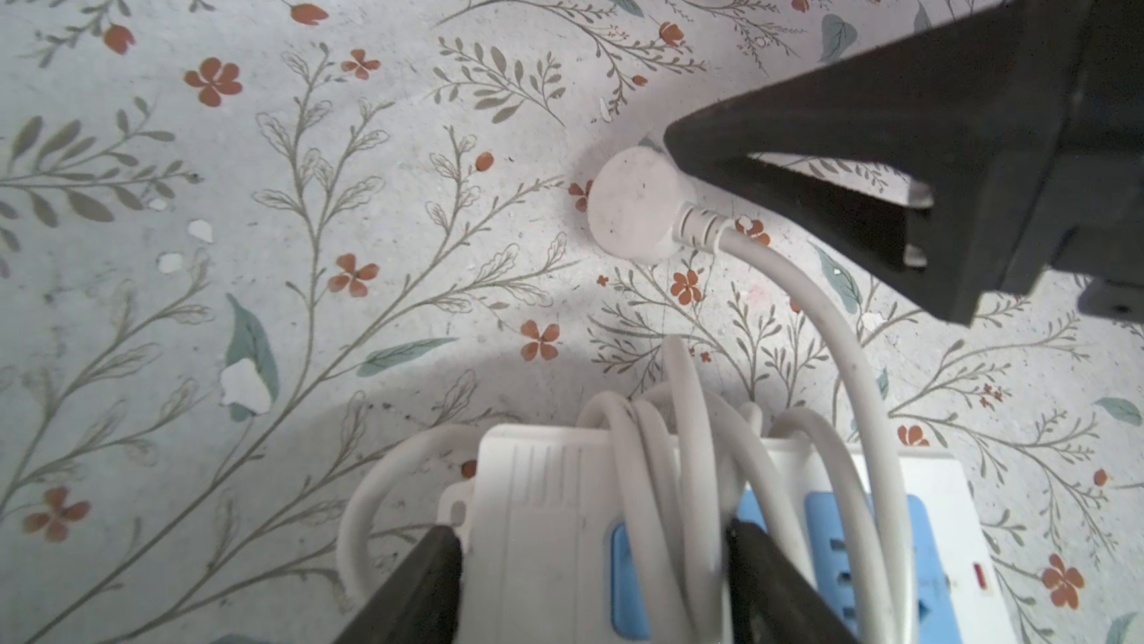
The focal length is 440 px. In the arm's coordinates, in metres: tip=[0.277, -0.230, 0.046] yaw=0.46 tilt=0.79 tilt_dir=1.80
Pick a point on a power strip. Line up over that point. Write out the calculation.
Power strip: pixel (549, 586)
Spot straight below the gripper: (605, 545)
Offset right in the picture ≈ -0.013 m
Offset up in the picture ≈ -0.005 m
Picture right, in the arm's axes = (cos(yaw), sin(yaw)) = (cos(0.46), sin(0.46)) = (0.896, 0.444)
Picture up, in the arm's axes = (-sin(yaw), cos(yaw)) = (-0.444, 0.896)
Move = offset right · picture right + offset up · picture up = -0.013 · (0.896, 0.444) + (-0.005) · (-0.444, 0.896) = (-0.009, -0.010) m
New position = tip + move = (0.277, -0.230) + (-0.009, -0.010) = (0.268, -0.240) m
Distance to move = √((-0.009)² + (-0.010)²) = 0.013 m
Lined up to begin with (within 0.02 m)? 0.013 < 0.02, so yes
